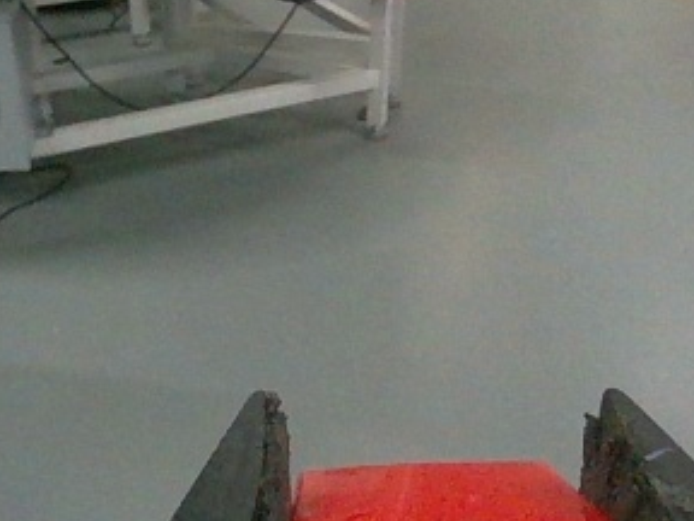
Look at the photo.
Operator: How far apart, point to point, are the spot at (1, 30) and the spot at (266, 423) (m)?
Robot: The distance is about 1.833 m.
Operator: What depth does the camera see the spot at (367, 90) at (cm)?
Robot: 238.3 cm, roughly.
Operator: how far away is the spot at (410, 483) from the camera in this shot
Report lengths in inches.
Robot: Roughly 3.7 in.
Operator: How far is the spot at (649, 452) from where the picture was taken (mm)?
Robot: Roughly 87 mm from the viewpoint.
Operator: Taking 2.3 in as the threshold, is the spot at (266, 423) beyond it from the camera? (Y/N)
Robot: Y.
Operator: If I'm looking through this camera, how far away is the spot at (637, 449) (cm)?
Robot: Maybe 9.0 cm.
